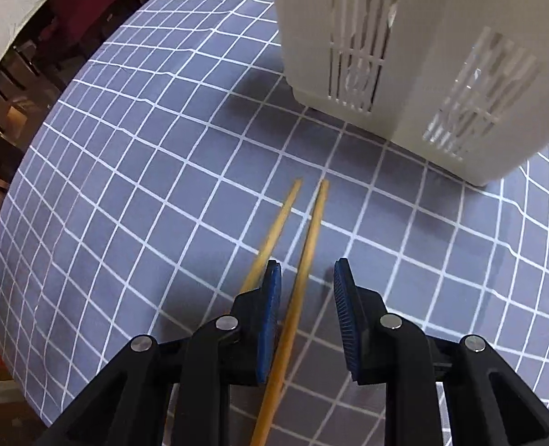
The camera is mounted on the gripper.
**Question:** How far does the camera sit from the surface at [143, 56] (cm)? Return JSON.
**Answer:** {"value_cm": 19.8}

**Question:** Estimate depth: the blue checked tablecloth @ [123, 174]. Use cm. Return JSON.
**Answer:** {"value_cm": 16.7}

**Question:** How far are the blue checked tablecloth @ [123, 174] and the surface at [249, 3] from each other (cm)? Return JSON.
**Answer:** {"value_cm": 18.3}

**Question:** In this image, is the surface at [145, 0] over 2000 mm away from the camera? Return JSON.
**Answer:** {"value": false}

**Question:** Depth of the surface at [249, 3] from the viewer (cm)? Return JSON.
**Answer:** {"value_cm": 19.6}

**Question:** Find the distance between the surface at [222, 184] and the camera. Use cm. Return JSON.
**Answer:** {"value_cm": 15.4}

